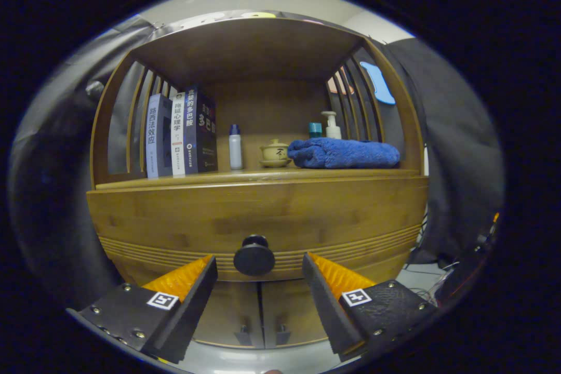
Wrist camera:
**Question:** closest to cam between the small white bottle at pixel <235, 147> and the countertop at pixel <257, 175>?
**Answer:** countertop

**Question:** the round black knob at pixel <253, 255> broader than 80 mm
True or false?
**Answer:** False

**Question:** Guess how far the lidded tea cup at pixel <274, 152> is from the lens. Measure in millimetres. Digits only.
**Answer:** 415

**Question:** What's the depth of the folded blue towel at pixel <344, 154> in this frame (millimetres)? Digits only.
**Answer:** 217

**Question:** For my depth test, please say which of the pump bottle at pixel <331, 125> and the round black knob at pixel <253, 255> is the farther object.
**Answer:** pump bottle

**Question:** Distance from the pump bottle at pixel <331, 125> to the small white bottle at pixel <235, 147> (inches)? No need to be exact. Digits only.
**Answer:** 11

